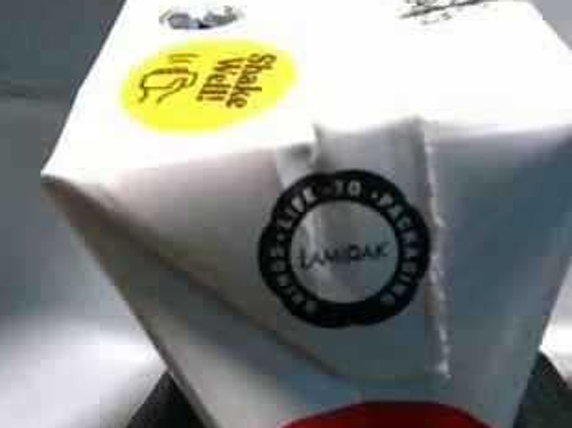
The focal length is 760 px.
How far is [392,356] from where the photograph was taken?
56mm

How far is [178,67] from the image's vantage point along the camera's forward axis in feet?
0.215

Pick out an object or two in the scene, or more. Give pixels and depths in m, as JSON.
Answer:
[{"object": "white carton", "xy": [333, 259], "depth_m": 0.056}]

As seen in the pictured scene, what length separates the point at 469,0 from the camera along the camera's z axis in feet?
0.234

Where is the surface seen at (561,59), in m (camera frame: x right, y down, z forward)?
(0.022, -0.012, 0.061)

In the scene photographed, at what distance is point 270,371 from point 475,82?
0.090 ft

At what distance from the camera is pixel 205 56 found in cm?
6.7

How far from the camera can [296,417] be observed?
2.22 inches

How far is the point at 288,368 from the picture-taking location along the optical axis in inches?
2.22

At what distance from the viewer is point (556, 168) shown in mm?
56

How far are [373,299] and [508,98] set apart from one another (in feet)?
0.059

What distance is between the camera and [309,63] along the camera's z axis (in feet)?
0.210

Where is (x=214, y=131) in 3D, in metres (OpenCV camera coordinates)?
(-0.005, -0.006, 0.057)

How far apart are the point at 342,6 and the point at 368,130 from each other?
0.075ft
